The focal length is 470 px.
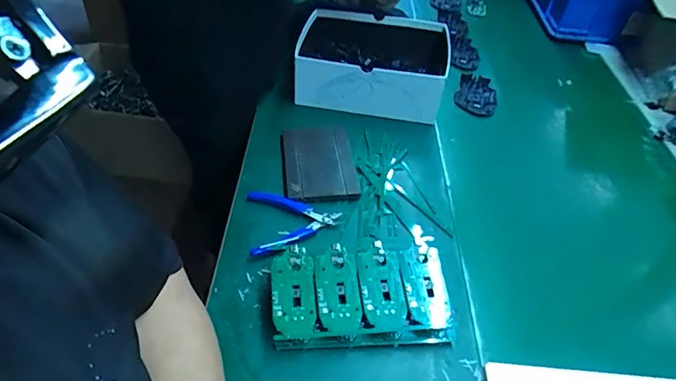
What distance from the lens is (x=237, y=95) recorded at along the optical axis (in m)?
0.757

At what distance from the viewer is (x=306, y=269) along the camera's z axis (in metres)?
0.502

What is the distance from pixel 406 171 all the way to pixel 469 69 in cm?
31.2

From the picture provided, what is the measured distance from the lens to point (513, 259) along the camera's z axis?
106.3cm

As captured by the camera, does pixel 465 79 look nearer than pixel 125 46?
No

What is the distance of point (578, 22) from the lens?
1.067 meters

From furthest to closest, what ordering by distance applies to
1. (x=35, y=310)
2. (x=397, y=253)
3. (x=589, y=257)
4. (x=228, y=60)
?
1. (x=589, y=257)
2. (x=228, y=60)
3. (x=397, y=253)
4. (x=35, y=310)

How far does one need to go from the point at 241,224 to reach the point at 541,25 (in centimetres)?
86.1

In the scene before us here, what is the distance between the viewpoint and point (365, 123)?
28.59 inches

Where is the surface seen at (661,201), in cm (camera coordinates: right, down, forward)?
(55.4, 2.0, 83.3)

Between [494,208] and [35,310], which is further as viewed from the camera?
[494,208]

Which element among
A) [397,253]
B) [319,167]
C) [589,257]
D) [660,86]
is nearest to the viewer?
[397,253]

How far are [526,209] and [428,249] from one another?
1.742 ft

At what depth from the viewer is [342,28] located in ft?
2.640

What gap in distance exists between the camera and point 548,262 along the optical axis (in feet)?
3.366

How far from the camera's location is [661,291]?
2.883ft

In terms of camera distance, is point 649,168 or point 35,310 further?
point 649,168

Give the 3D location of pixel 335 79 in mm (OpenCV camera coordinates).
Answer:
(-4, -165, 707)

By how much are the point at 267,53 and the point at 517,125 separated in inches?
17.67

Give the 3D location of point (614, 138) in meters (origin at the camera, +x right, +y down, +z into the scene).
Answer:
(0.550, -0.103, 0.966)

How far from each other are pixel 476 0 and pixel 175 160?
759 millimetres

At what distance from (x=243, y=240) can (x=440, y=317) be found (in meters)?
0.244

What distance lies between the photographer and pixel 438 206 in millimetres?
633
